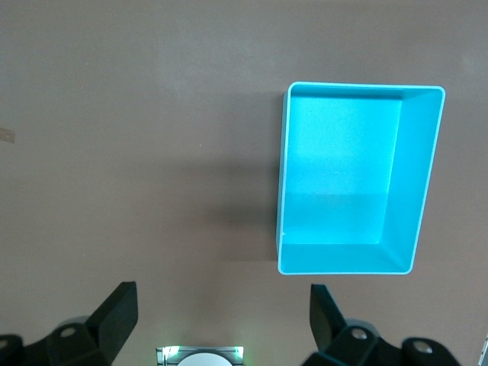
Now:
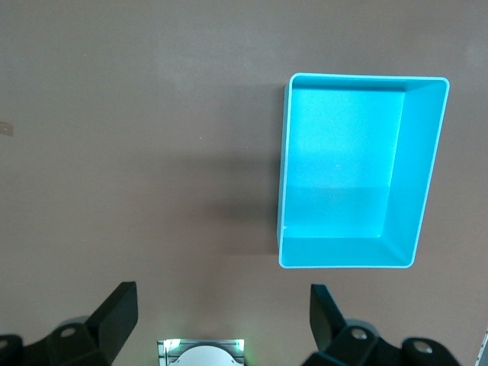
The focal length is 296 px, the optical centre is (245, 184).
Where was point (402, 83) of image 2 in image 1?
[399, 91]
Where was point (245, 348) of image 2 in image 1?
[245, 355]
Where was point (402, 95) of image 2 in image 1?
[400, 103]
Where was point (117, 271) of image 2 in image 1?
[117, 277]
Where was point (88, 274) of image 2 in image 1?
[88, 281]
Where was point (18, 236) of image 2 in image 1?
[18, 243]
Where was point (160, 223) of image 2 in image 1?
[160, 229]
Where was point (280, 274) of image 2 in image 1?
[279, 280]
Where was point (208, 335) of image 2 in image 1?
[207, 342]
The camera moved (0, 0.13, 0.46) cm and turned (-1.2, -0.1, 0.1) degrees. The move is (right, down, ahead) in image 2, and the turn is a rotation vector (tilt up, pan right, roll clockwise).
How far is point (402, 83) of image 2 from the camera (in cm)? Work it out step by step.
Same point in image 1: (399, 91)
Lens distortion: small
With the camera's turn undone = (399, 91) rotated by (1.2, 0.1, -0.1) degrees = (401, 84)
Shift in x = 401 - 402 = -1 px, too small to triangulate
Depth by eye ≈ 47.0 cm
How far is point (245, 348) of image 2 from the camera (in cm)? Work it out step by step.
Same point in image 1: (245, 355)
Lens distortion: small
With the camera's turn undone = (245, 355) rotated by (1.2, 0.1, -0.1) degrees = (246, 347)
Shift in x = 246 - 245 = 1 px, too small to triangulate
Depth by eye ≈ 68.0 cm
